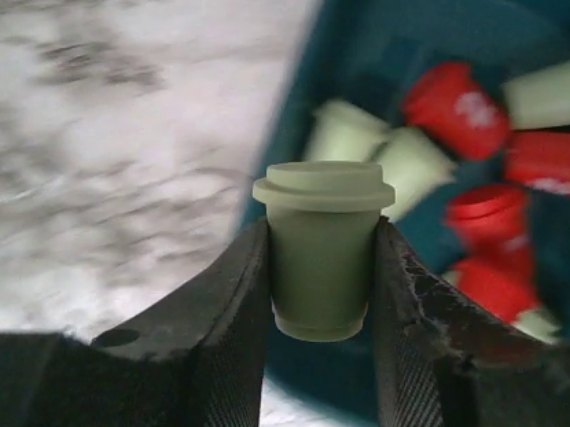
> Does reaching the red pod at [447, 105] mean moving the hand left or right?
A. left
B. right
B
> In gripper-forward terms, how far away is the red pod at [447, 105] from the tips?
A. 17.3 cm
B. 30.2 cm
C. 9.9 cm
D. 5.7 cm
C
